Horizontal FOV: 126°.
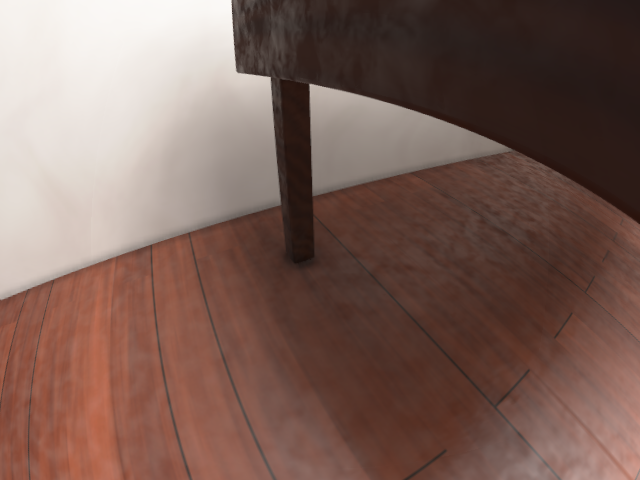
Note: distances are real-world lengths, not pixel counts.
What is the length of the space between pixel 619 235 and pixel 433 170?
0.975 m

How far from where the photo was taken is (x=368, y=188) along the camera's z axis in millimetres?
1069

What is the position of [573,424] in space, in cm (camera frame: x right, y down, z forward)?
(49.8, 36.2, 33.2)

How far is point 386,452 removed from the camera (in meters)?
0.371

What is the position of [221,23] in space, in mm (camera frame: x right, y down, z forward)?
(-253, -555, 574)

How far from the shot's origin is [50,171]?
1.753 feet

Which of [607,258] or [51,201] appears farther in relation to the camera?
[607,258]

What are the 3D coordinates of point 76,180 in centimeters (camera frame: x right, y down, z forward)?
(-66.8, -16.3, 59.2)

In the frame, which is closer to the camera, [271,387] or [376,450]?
[376,450]

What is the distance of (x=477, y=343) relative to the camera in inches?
20.70

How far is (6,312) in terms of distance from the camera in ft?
1.747

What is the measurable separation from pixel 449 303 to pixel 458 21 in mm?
620

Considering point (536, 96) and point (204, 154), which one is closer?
point (536, 96)

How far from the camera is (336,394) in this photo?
46.3 centimetres

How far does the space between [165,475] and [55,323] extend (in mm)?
540

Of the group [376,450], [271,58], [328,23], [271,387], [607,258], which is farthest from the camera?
[607,258]

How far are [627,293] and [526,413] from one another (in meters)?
0.670

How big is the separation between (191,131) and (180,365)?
0.587 metres

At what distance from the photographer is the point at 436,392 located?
451mm

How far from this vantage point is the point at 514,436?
0.353 meters

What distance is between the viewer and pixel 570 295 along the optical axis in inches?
23.52

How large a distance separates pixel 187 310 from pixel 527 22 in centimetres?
71.3

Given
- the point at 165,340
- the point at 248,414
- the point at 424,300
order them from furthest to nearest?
1. the point at 424,300
2. the point at 165,340
3. the point at 248,414
